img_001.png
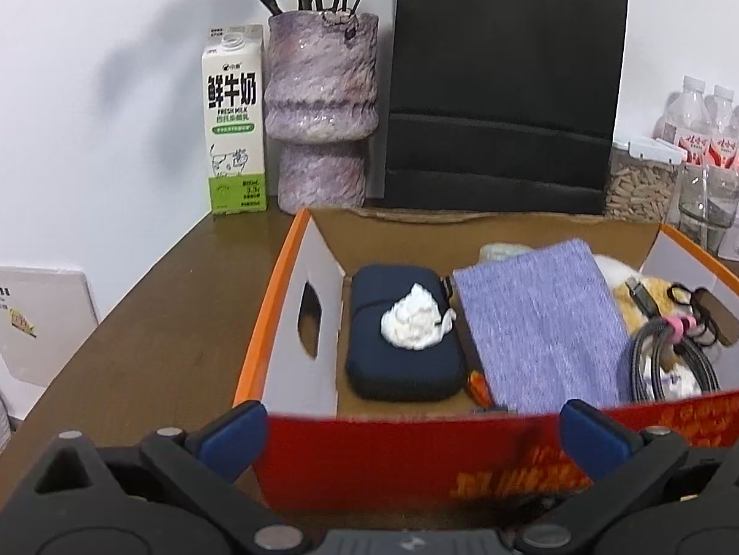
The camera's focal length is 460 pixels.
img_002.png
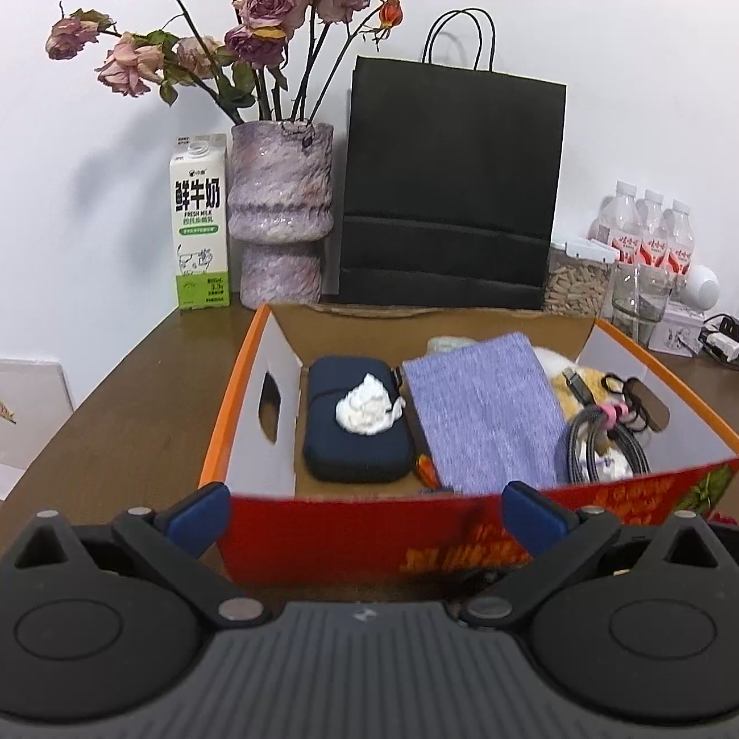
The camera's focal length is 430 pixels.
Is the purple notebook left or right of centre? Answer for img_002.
Right.
